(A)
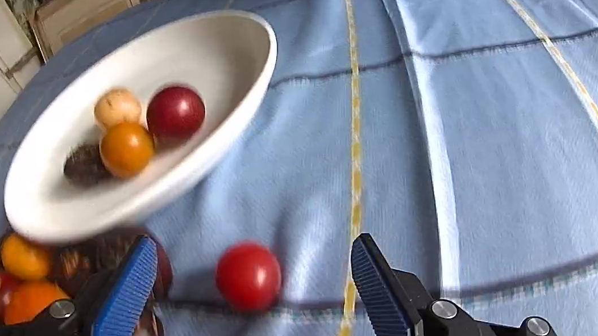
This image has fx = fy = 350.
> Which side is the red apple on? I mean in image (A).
Left.
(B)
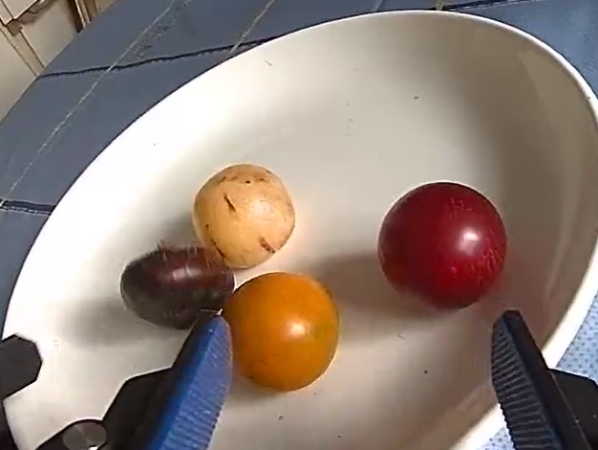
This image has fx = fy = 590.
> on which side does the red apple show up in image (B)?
Right.
